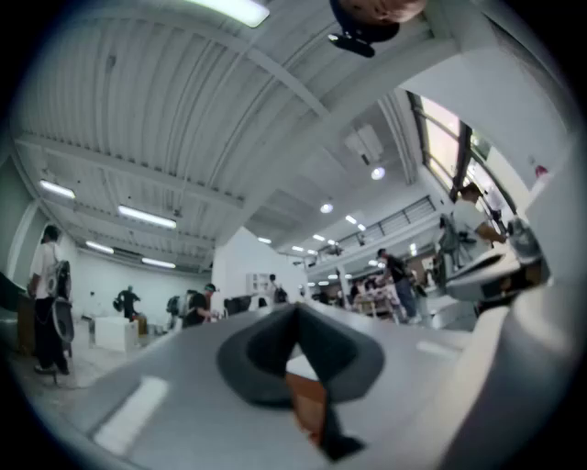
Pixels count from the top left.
Tell me how far into the scene the spot at pixel 304,130 sits, measured from the camera. Round it. Tell me briefly.
Answer: Maybe 4 feet.
Who is nearer to the camera, the spot at pixel 341,135 or the spot at pixel 375,228? Tell me briefly.
Answer: the spot at pixel 341,135
Of the spot at pixel 362,242 and the spot at pixel 303,207, which has the smaller depth? Answer in a sentence.
Answer: The spot at pixel 362,242 is the nearer one.
